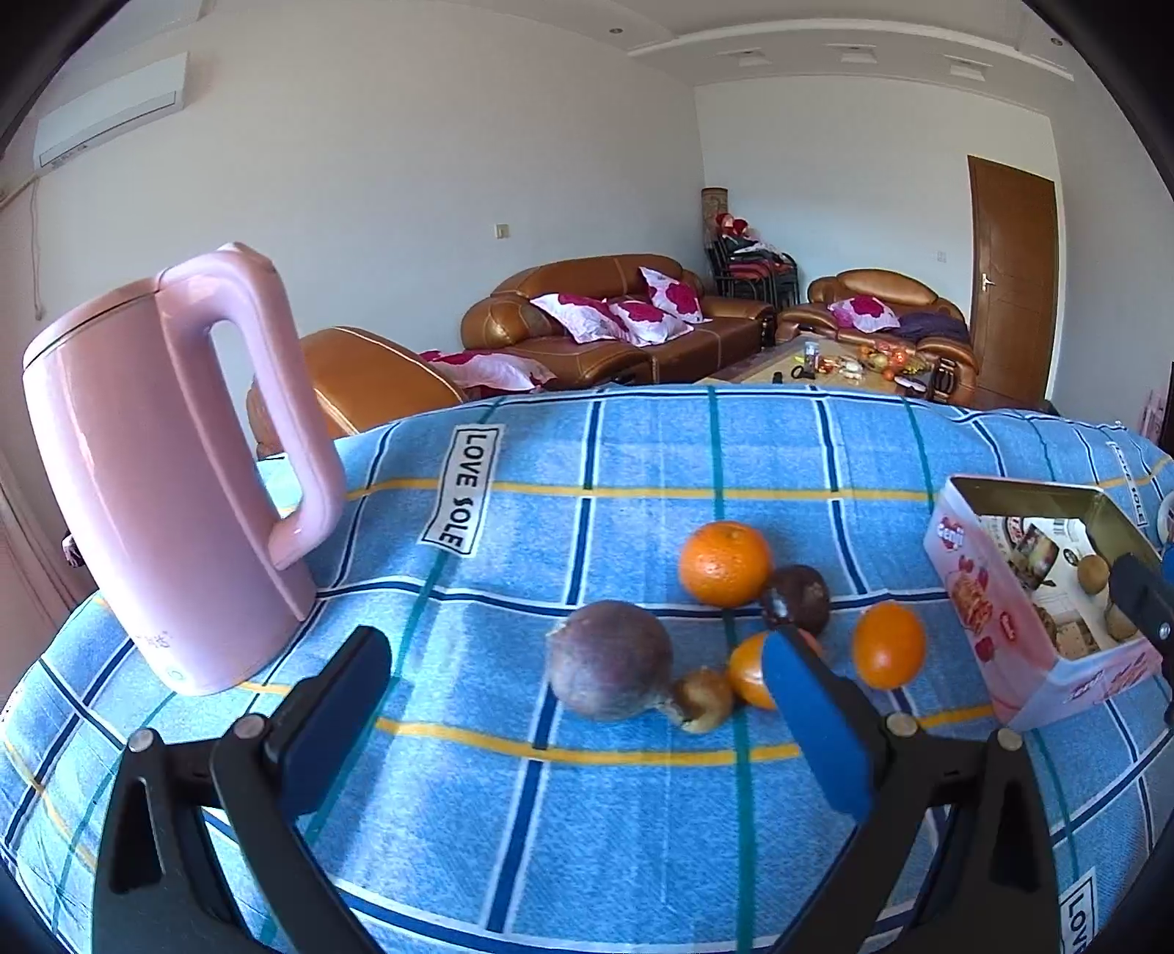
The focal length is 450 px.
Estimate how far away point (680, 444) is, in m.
0.276
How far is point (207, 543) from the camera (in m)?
0.169
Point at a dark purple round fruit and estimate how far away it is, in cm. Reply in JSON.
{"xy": [609, 660], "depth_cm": 14.5}
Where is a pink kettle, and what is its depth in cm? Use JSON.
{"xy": [189, 551], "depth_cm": 16.0}
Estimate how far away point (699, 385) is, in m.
0.307
